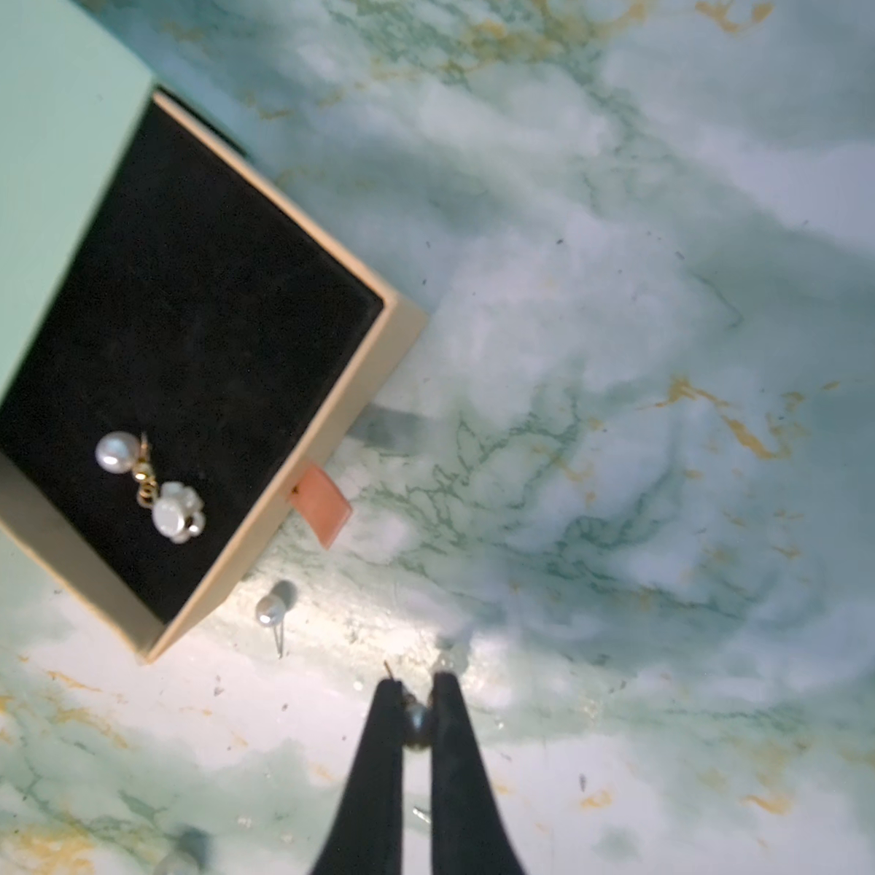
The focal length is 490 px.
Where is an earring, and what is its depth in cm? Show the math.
Pixel: (122, 453)
Opposite edges: (108, 434), (198, 534)
Apparent size = sqrt((198 - 108)**2 + (534 - 434)**2) = 135 px
Actual size ~ 2.7 cm
Distance from the camera = focal length * actual size / apparent size = 490 * 2.7 / 135 = 9.8 cm
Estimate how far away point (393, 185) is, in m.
0.114
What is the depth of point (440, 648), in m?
0.124
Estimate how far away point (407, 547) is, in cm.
12.2
